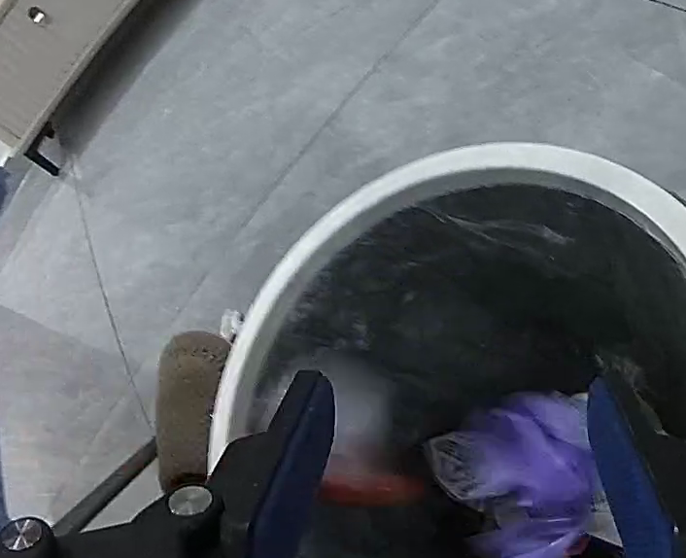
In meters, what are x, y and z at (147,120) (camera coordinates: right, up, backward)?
(-0.433, 0.329, -1.213)

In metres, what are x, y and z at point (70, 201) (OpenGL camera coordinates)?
(-0.659, 0.168, -1.315)

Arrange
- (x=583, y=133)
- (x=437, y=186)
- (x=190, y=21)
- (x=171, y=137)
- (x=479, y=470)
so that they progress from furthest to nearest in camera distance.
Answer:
(x=190, y=21) → (x=171, y=137) → (x=583, y=133) → (x=479, y=470) → (x=437, y=186)

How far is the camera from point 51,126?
4.843 feet

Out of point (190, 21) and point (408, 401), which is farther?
point (190, 21)

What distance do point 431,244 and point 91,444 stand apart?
78.0 centimetres

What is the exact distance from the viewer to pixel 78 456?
2.906 feet

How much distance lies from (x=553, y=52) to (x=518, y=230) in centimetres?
42.4

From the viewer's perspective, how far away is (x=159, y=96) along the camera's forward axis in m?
1.224

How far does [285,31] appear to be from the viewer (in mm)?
996

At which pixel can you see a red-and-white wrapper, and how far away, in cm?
[364,448], 34.9 cm

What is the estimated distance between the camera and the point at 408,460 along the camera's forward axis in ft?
1.216

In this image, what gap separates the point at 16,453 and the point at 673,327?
47.48 inches

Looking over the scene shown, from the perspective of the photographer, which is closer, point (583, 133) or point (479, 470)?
point (479, 470)

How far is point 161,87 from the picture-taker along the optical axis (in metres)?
1.238

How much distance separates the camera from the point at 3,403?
117.1cm

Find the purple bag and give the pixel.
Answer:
[534, 487]

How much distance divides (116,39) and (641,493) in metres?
1.923

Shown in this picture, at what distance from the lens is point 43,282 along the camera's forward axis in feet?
4.061
